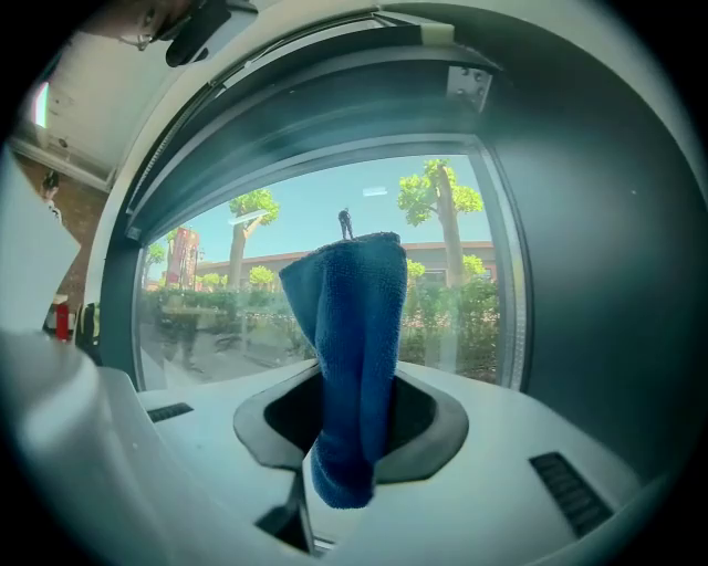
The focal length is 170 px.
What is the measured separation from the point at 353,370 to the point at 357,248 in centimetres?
6.0

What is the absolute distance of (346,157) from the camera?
168 millimetres

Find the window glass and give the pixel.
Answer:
(210,315)

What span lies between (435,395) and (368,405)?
0.108ft

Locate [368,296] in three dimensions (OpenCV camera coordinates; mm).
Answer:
(6, 8, 77)

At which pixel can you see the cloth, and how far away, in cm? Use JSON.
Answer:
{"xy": [357, 311], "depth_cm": 7.7}

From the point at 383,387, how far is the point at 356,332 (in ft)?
0.10

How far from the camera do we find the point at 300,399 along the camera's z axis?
0.07 m

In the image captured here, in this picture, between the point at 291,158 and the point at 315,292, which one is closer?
the point at 315,292

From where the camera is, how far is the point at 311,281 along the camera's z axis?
3.58 inches

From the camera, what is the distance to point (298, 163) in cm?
17.4

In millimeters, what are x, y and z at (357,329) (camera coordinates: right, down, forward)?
(1, 23, 76)

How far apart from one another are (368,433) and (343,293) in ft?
0.25

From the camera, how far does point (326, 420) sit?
7.3 centimetres

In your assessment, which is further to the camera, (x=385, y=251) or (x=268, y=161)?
(x=268, y=161)

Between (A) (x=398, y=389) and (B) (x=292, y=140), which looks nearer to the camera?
(A) (x=398, y=389)

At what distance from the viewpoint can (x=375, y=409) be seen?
0.07 metres

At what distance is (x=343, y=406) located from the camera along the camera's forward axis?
0.07 m

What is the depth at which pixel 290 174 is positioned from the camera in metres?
0.18
